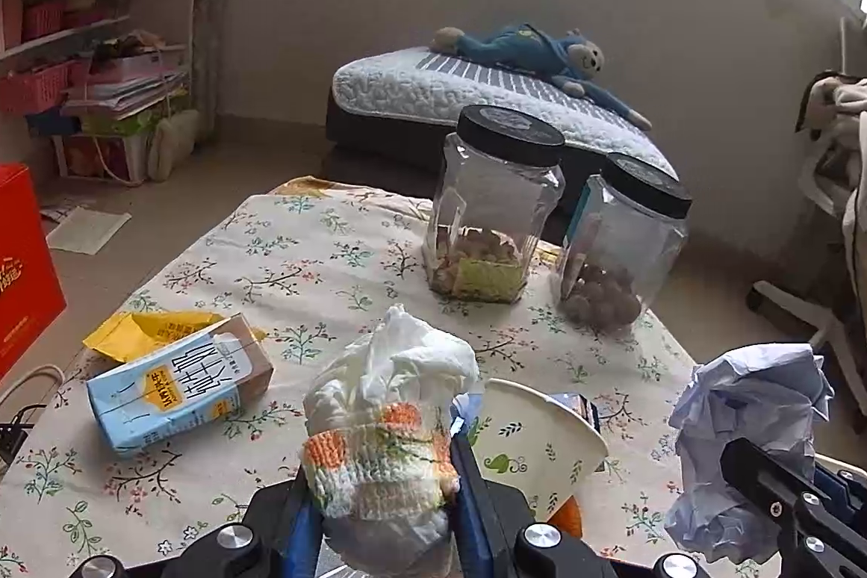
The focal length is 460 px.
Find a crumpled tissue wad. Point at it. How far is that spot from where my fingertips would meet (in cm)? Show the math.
Where the fingertips would meet: at (387, 458), depth ≈ 13.1 cm
Crumpled tissue wad: at (379, 441), depth ≈ 9.4 cm
Ahead = object depth − fingertip depth = 9.4 − 13.1 = -3.7 cm
Right of the fingertips ≈ -0.2 cm
Down from the fingertips ≈ -1.3 cm
Distance = √(ahead² + right² + down²) = √((-3.7)² + (-0.2)² + (-1.3)²) = 3.9 cm
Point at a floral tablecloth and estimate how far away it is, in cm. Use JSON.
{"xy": [263, 262], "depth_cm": 42.5}
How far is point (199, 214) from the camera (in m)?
0.97
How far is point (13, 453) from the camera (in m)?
0.39
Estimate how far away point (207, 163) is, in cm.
116.2
